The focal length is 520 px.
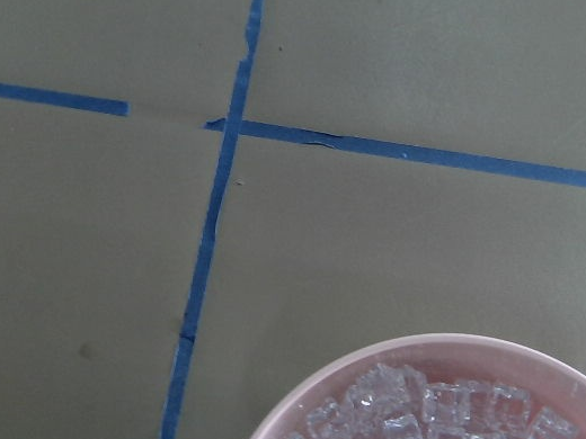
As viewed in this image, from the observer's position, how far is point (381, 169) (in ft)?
1.100

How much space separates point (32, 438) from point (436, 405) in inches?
9.72

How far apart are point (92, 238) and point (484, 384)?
252mm

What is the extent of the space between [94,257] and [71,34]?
158mm

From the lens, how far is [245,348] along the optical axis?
322mm

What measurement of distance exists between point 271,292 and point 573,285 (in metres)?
0.186

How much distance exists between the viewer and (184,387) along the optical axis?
32.1 cm

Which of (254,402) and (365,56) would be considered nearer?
(254,402)

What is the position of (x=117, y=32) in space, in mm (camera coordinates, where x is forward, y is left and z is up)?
(370, 121, 129)

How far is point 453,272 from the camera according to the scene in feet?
1.046

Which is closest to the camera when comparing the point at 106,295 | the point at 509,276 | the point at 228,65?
the point at 509,276

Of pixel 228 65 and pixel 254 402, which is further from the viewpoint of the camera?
pixel 228 65

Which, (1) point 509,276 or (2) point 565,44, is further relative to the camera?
(2) point 565,44

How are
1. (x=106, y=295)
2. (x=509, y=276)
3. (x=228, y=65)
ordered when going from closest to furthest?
(x=509, y=276) → (x=106, y=295) → (x=228, y=65)

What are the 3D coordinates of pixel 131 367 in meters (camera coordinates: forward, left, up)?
(0.326, 0.101, -0.093)

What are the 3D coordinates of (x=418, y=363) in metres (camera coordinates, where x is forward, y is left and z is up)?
(0.243, -0.060, -0.068)

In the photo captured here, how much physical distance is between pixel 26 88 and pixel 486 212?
31.9 cm

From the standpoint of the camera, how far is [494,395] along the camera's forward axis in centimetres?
25.5

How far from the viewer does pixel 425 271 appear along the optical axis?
0.321 metres

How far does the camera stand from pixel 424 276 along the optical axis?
320mm

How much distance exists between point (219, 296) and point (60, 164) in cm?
14.0

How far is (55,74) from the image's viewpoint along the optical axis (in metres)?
0.368

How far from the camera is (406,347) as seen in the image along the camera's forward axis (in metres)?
0.224
